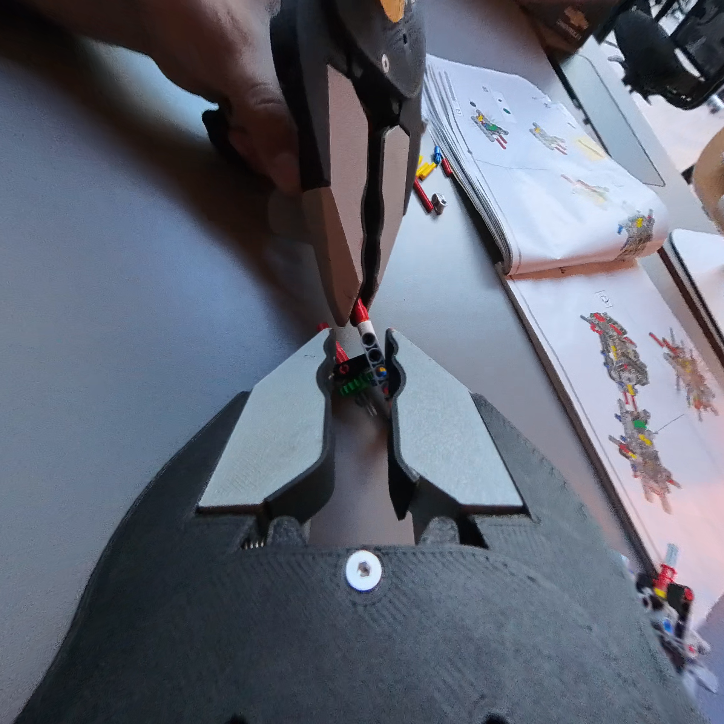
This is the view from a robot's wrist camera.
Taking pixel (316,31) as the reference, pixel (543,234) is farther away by 0.15 m.
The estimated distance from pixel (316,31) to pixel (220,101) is 0.08 m.
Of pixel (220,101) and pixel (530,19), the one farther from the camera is pixel (530,19).
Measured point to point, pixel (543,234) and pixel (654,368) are 0.15 m apart.
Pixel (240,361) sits 0.16 m from the camera.
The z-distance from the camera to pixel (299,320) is 0.18 m.
